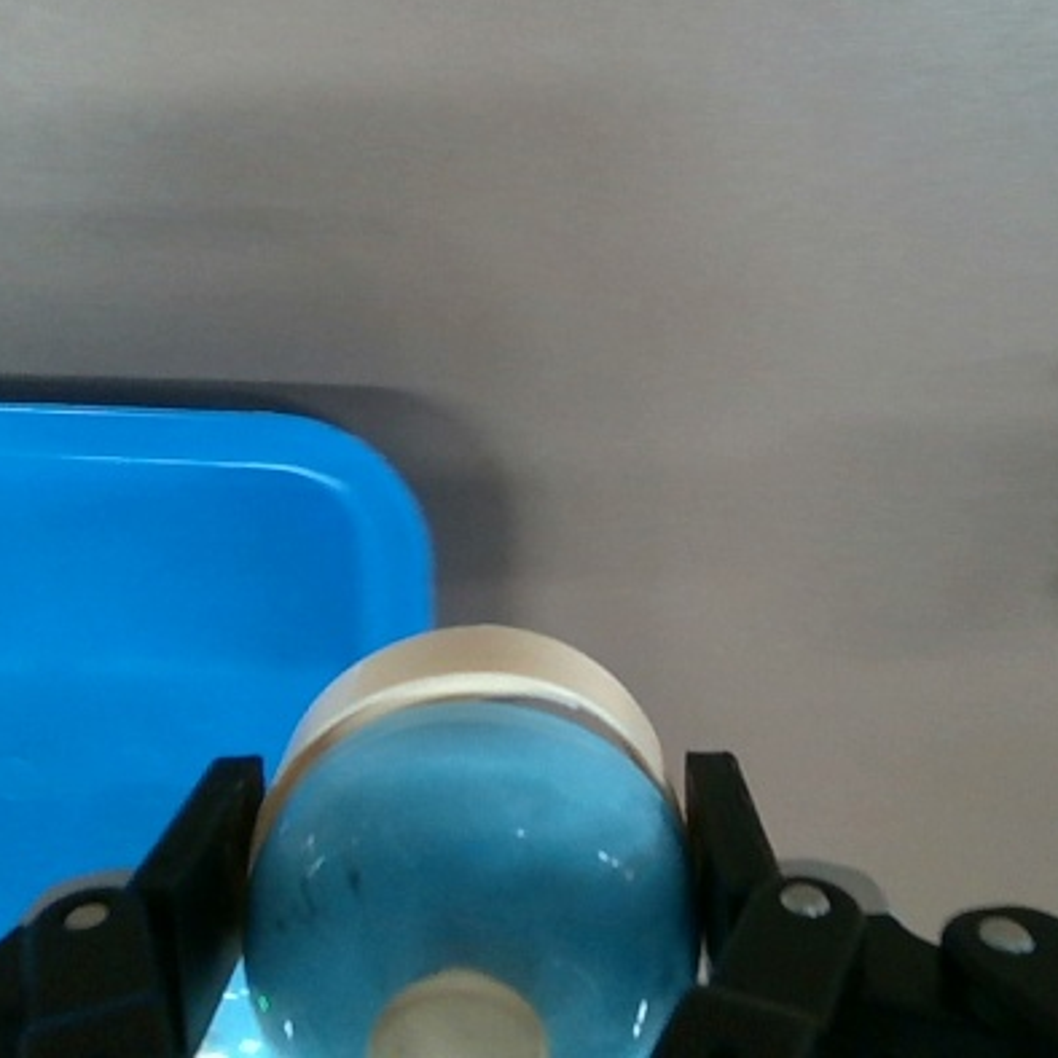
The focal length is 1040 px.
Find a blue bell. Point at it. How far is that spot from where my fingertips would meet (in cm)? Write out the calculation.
Where the fingertips would meet: at (471, 796), depth ≈ 16.4 cm
Blue bell: at (473, 866), depth ≈ 11.7 cm
Ahead = object depth - fingertip depth = 11.7 - 16.4 = -4.7 cm
Right of the fingertips ≈ 0.3 cm
Down from the fingertips ≈ -0.9 cm
Straight-line distance = √(ahead² + right² + down²) = √((-4.7)² + 0.3² + (-0.9)²) = 4.8 cm
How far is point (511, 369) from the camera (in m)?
0.269
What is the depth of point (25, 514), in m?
0.290
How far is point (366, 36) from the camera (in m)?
0.246
